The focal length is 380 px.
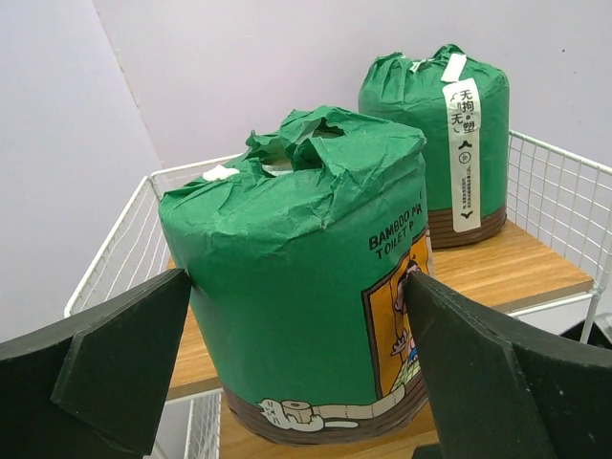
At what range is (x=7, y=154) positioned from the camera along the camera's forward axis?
362mm

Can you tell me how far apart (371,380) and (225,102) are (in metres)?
0.495

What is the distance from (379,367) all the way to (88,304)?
0.159 metres

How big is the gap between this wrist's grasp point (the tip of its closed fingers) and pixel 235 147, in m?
0.472

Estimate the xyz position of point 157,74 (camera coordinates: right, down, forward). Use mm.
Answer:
(-219, -232, 539)

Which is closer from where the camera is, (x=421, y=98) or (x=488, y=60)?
(x=421, y=98)

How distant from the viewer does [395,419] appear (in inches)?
6.22

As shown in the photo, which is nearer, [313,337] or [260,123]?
[313,337]

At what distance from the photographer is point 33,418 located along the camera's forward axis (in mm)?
67

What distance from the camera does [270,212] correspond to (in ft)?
0.380

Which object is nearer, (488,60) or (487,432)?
(487,432)

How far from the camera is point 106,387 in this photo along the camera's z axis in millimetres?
89

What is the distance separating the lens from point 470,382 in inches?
3.41

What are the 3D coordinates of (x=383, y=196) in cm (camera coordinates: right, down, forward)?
(2.4, -1.2, 11.9)

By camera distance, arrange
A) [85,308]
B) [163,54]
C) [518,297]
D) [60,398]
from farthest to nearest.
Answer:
[163,54] > [518,297] > [85,308] > [60,398]

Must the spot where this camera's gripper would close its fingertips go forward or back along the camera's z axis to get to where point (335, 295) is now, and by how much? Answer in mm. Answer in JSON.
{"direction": "back", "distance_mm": 28}

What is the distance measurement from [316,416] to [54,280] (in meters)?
0.380

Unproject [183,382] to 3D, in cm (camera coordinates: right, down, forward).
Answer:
(-7.2, 8.6, 21.5)

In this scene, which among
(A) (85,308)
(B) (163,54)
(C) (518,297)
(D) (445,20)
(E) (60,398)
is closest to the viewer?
(E) (60,398)

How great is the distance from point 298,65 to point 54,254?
0.377 m

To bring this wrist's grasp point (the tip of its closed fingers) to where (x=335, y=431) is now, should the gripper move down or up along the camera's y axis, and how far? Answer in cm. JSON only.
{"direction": "down", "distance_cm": 6.0}

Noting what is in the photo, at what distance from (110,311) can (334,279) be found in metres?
0.064

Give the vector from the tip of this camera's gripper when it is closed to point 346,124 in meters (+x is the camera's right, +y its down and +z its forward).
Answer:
(0.022, -0.064, 0.005)

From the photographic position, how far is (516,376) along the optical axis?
0.221ft

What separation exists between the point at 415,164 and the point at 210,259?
0.075 m

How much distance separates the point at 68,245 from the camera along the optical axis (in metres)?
0.422

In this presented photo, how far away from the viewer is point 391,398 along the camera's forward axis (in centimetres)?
15.3
